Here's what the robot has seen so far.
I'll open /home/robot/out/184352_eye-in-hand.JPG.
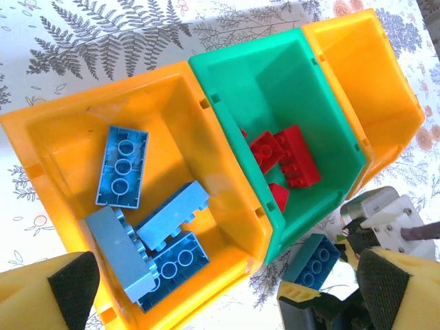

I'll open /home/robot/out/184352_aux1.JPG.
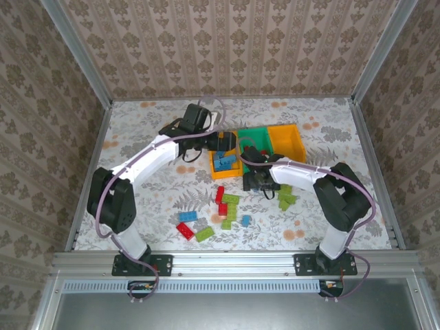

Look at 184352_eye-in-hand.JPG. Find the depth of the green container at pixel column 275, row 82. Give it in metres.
0.284 m
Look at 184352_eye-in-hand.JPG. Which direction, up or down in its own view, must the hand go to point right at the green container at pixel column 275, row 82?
up
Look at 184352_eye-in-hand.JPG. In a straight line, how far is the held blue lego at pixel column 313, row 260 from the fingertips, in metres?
0.216 m
